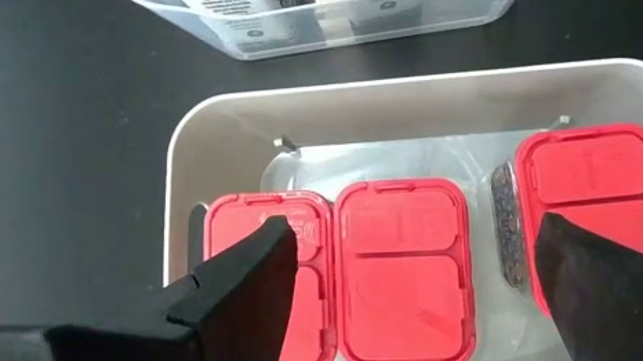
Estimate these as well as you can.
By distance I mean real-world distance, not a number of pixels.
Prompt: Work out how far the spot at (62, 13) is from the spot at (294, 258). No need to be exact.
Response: About 282 mm, straight-line.

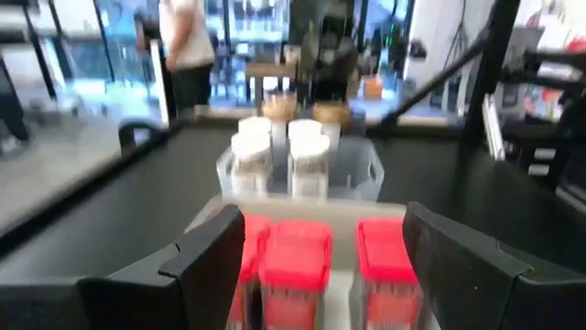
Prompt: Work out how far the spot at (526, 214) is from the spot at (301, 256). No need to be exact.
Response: About 335 mm, straight-line.

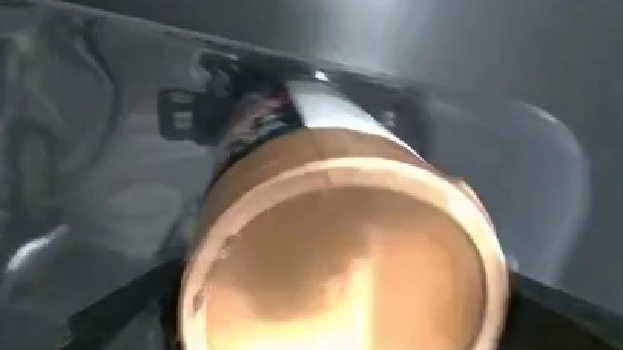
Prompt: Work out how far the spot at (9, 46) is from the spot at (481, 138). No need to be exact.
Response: About 180 mm, straight-line.

